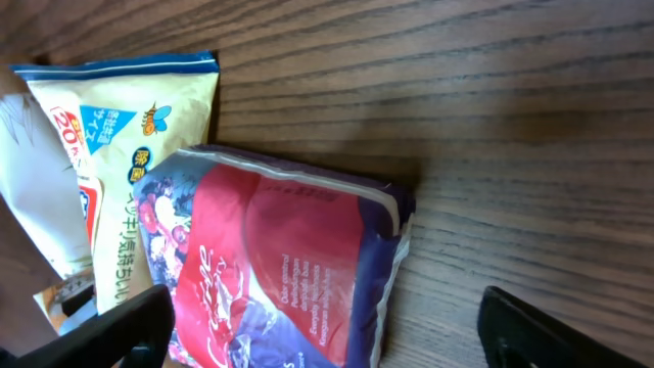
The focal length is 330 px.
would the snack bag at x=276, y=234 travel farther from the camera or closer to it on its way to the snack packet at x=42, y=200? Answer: farther
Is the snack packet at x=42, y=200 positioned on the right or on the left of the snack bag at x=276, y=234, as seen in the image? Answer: left
